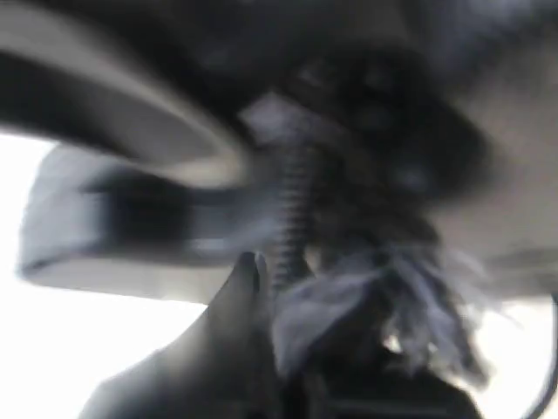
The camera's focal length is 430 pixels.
- Estimate how far the spot at (295,306) lies from the spot at (48,354) in the physical scene. Use metres. Number only.
= 0.412
- What is the distance between the camera and the spot at (219,314) (metres)? Number only.
= 0.082
- Work out whether the spot at (153,229) or the spot at (295,306) is the more distant one.
= spot at (153,229)
- From this vantage point, how far off is the spot at (236,333) (metres)? Number only.
= 0.075
- Tell me by how much the spot at (48,354) is farther from the camera than the spot at (193,358). Use metres. Number only.
= 0.344
- Judging from the image, how far is the spot at (219,314) from the spot at (88,235) (metres)? Number only.
= 0.074
